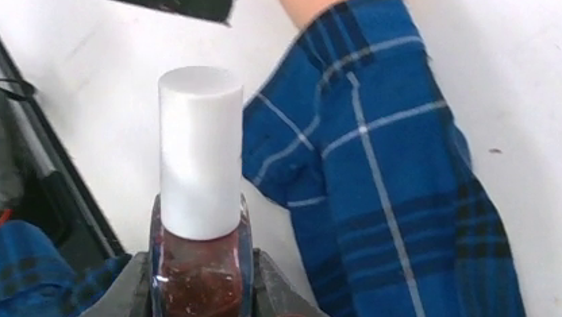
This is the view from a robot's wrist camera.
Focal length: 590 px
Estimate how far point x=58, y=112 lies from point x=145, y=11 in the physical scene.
It's about 11.3 centimetres.

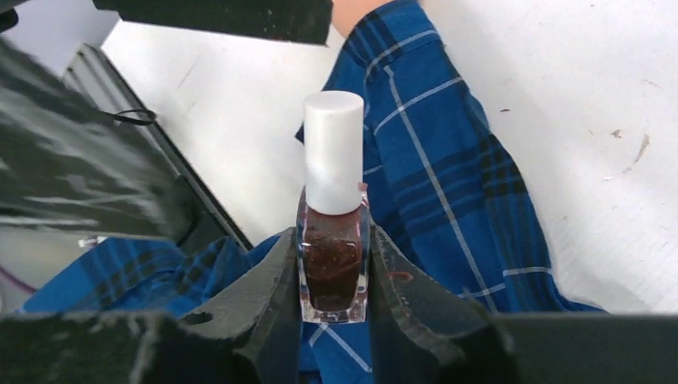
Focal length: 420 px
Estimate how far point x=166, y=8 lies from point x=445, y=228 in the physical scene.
It's about 18.5 centimetres.

